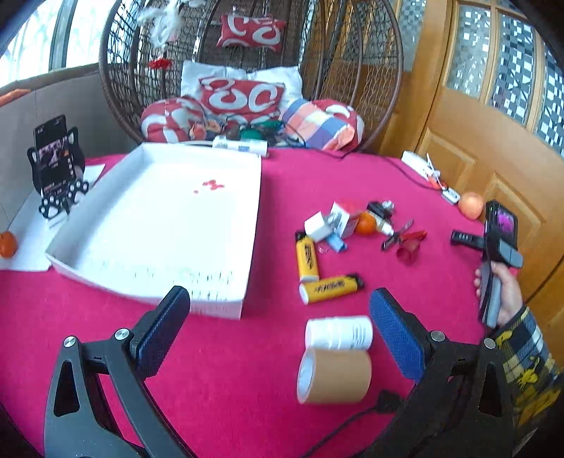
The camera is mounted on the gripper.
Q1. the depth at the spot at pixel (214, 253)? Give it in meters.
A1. Somewhere near 0.250 meters.

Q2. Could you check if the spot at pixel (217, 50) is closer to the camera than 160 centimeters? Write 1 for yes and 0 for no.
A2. 1

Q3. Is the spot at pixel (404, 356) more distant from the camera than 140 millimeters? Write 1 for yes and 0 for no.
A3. 0

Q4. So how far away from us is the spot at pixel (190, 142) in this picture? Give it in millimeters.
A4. Around 454 millimeters.

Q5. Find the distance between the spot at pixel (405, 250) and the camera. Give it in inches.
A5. Roughly 11.5 inches.

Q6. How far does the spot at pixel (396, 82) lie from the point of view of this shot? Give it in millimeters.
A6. I'd estimate 558 millimeters.

